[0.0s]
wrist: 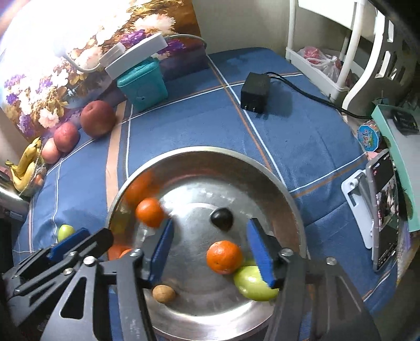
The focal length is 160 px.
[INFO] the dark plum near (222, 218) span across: 0.028 m
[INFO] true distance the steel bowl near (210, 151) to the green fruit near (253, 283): 0.151 m
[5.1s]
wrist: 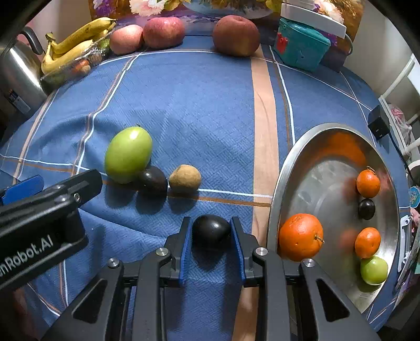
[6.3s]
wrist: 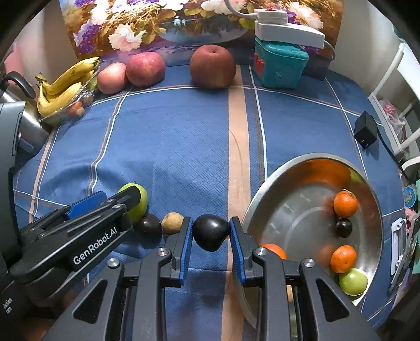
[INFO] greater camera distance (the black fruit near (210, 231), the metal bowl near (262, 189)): The metal bowl
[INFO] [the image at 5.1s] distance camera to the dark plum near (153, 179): 0.118 m
